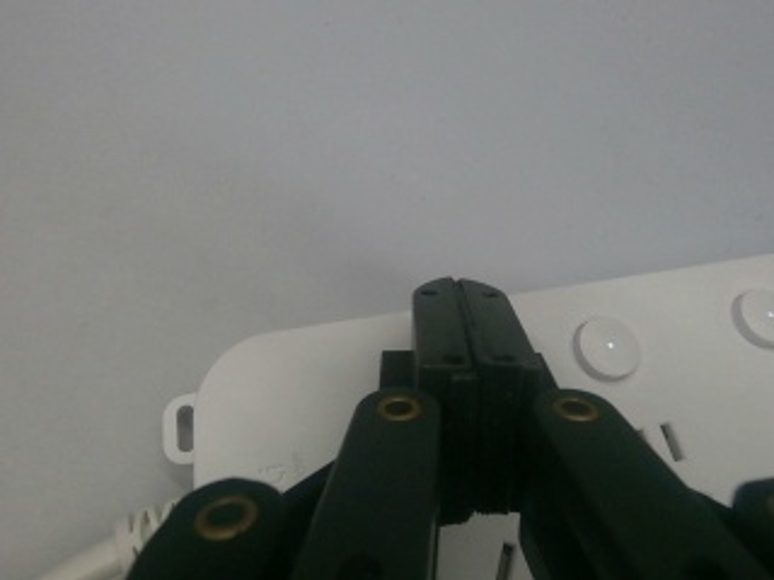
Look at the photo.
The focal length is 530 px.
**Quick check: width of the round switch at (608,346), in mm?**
15 millimetres

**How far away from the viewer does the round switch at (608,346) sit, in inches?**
4.7 inches

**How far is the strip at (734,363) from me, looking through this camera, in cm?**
12.3 centimetres

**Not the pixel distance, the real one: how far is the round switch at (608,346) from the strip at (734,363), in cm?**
3.1 centimetres

